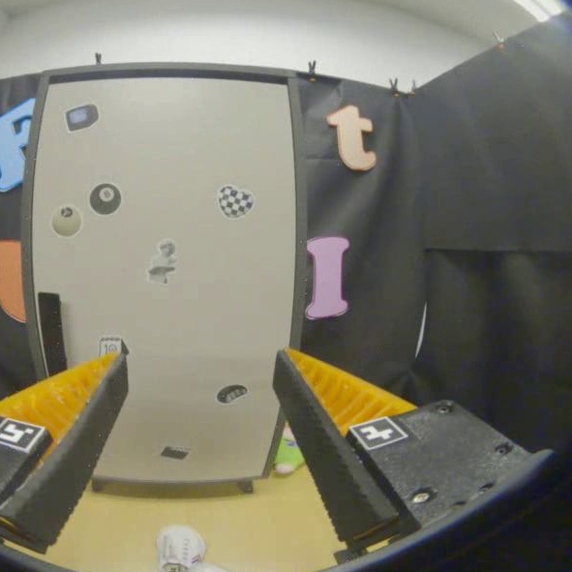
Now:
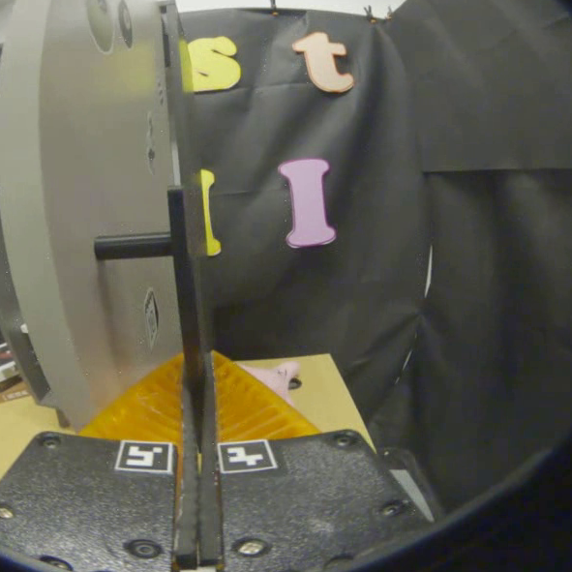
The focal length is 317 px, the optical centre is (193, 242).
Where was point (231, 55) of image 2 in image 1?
hidden
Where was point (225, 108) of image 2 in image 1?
hidden
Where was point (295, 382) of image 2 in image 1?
hidden
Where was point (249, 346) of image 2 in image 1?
hidden
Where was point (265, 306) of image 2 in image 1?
hidden
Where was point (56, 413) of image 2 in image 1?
hidden
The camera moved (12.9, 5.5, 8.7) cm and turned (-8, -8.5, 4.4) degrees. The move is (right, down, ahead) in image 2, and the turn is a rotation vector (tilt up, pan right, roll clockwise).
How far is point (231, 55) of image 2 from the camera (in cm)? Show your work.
Same point in image 1: hidden, so can't triangulate
Depth ≈ 89.4 cm
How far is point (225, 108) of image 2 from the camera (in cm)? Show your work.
Same point in image 1: hidden, so can't triangulate
Depth ≈ 93.1 cm
